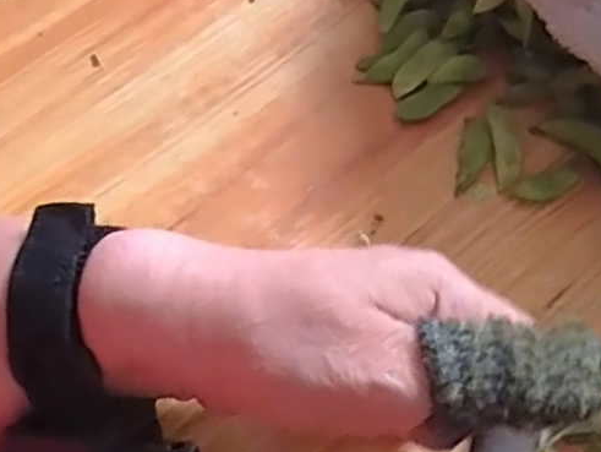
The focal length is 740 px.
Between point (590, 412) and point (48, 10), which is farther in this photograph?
point (48, 10)

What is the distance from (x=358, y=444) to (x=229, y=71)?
0.570ft

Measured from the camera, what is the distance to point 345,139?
1.055ft

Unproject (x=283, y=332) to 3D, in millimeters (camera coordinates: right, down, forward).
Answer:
(-5, 28, 194)

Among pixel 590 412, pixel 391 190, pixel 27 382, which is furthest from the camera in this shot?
pixel 391 190

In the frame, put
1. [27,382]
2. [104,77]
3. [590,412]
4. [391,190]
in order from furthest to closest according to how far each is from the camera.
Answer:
[104,77], [391,190], [27,382], [590,412]

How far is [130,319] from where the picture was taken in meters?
0.201

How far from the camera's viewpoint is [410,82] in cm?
32.9

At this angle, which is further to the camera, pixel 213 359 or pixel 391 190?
pixel 391 190

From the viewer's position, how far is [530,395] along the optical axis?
0.601ft

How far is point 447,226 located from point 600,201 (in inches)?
2.57

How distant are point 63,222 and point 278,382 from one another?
8.3cm

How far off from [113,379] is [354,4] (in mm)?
217

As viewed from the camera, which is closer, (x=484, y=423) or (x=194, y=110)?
(x=484, y=423)

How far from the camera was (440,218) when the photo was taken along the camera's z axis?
30.4cm

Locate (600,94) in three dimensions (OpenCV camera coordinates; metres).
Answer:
(0.126, -0.055, 0.310)

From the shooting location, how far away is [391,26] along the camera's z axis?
338 millimetres

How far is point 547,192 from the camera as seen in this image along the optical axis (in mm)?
306

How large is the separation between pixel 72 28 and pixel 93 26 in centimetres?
1.1

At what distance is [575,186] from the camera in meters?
0.309

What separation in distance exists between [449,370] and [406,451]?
95mm

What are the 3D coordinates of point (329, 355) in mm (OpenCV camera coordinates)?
(7, 33, 190)

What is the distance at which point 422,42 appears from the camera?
332 mm
